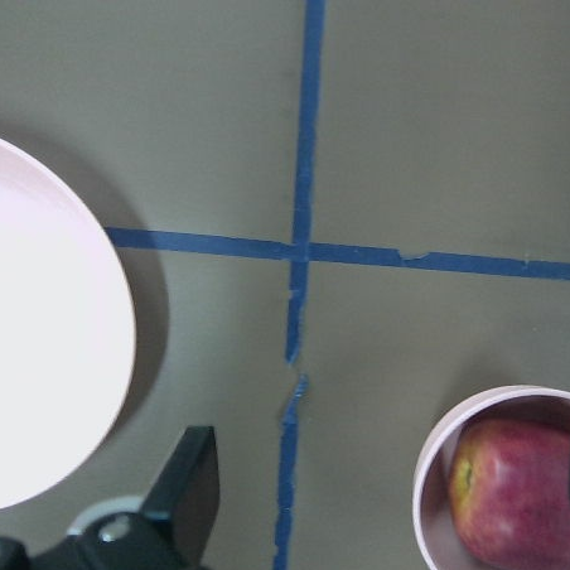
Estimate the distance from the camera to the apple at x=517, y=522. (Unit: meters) Roughly 0.282 metres from the viewpoint.
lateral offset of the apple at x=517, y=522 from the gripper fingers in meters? For the apple at x=517, y=522: 0.066 metres to the right.
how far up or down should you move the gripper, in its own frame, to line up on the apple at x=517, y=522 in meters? Nudge it 0.091 metres down.
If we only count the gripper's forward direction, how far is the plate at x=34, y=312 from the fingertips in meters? 0.153 metres forward.
